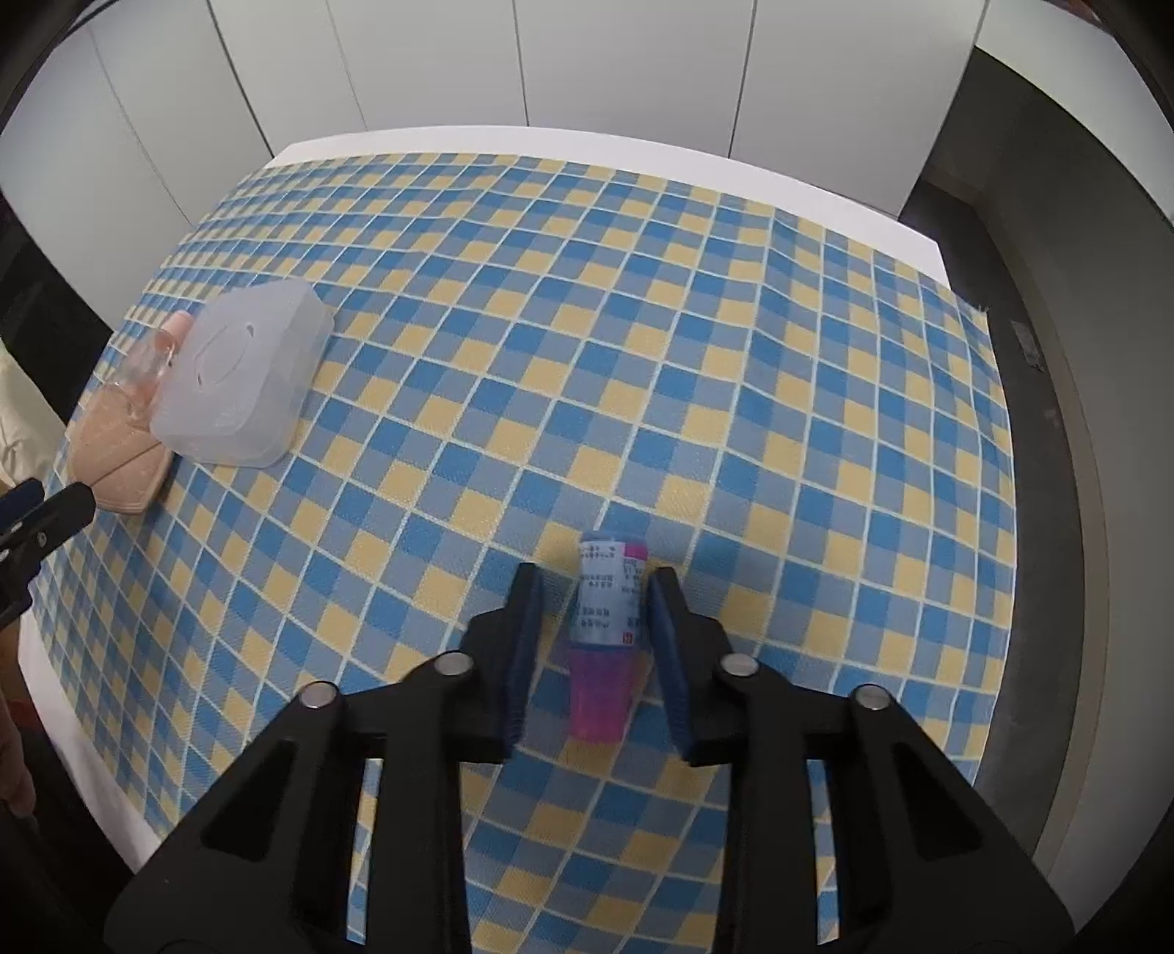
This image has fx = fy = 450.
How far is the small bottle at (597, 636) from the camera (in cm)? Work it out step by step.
Physical size: about 1.8 cm
Opposite edges: (569, 634), (638, 640)
Size in pixels = sqrt((638 - 569)^2 + (640 - 634)^2) = 69 px
Distance from the camera = focal length * physical size / size in pixels = 450 * 1.8 / 69 = 11.7 cm
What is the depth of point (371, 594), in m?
0.130
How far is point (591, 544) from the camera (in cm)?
11.7
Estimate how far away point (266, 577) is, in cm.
13.1
